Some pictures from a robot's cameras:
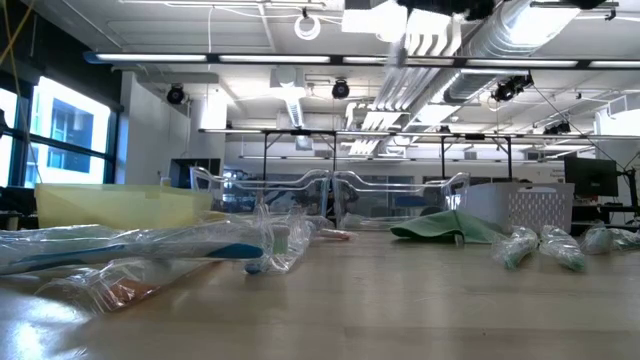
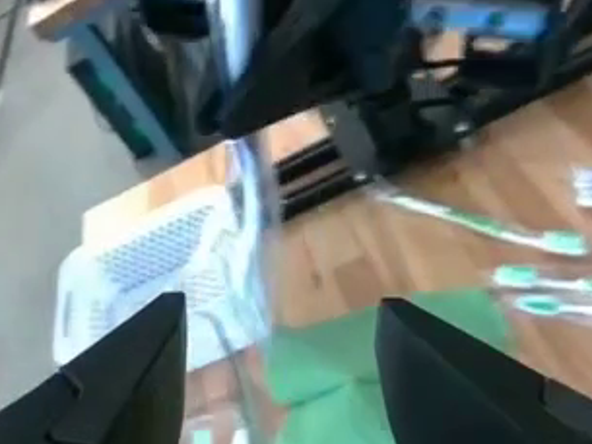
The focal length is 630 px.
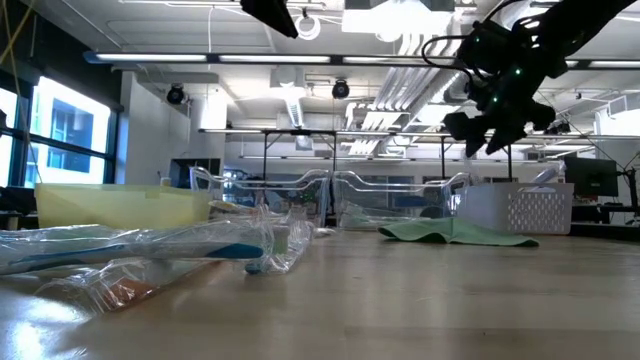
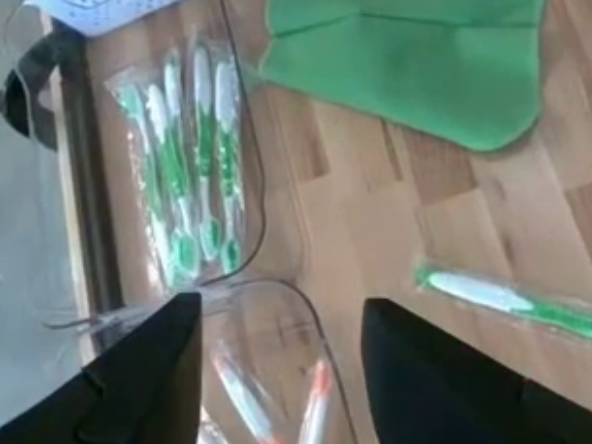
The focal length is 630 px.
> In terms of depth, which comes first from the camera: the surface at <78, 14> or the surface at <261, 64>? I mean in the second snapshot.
the surface at <261, 64>
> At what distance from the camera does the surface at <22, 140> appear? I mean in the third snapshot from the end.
3077 mm
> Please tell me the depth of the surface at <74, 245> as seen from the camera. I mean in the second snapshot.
2319 mm
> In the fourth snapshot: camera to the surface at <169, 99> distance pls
497 mm
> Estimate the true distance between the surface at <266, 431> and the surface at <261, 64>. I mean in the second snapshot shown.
380 mm
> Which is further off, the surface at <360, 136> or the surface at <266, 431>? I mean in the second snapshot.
the surface at <360, 136>
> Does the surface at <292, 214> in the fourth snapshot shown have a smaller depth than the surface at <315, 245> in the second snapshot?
yes
